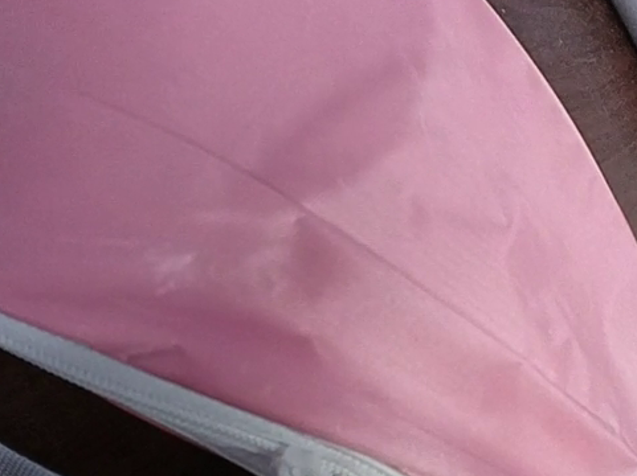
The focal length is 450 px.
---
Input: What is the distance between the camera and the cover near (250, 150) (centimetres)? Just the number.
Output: 11.4
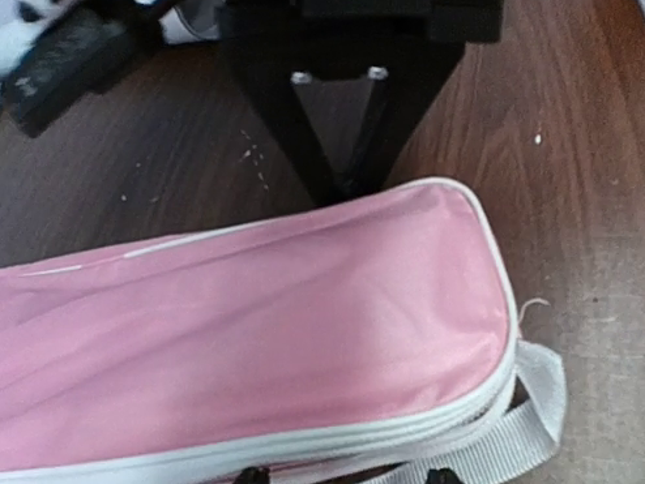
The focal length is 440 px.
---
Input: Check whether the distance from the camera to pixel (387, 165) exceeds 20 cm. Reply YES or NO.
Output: NO
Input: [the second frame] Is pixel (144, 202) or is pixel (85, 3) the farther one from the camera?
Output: pixel (144, 202)
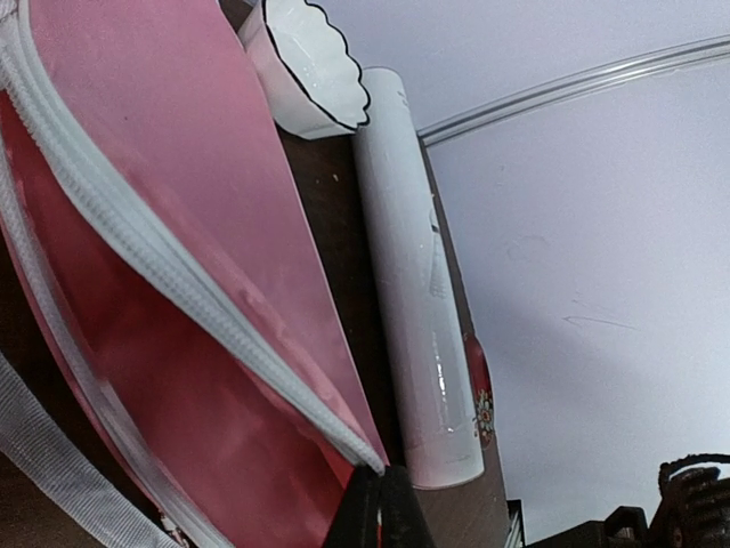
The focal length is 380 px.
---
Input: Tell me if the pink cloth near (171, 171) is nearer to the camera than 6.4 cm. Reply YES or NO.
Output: NO
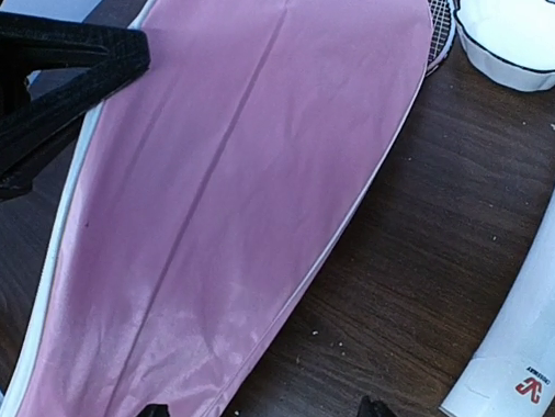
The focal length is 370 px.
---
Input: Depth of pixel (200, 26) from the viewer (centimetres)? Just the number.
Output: 13.9
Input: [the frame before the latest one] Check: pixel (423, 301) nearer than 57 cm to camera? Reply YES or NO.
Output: YES
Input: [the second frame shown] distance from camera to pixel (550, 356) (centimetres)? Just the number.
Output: 12.5
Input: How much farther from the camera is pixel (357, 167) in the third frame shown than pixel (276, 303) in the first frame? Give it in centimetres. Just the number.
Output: 24.1
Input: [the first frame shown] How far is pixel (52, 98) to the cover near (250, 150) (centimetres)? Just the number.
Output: 5.3
